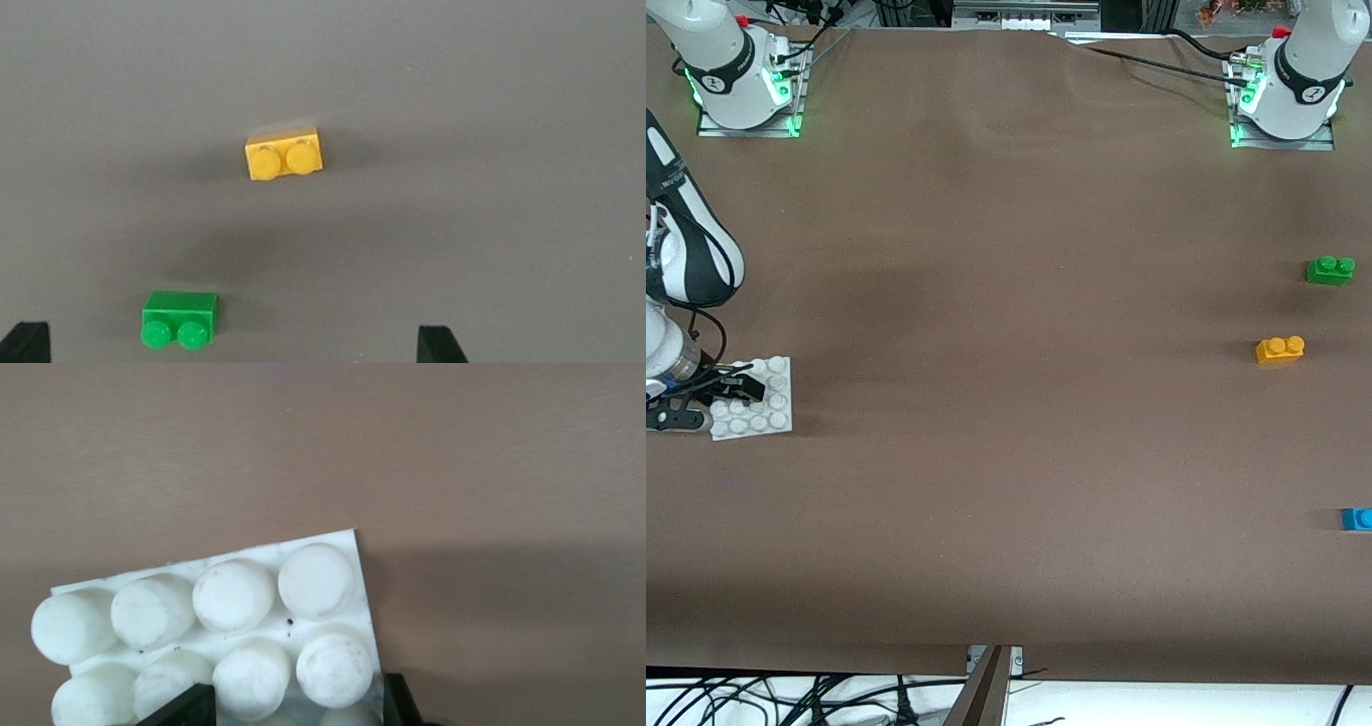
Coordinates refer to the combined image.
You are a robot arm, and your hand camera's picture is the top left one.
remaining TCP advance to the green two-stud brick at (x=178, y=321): 36.9 centimeters
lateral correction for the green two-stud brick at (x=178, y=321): Left by 7.6 centimeters
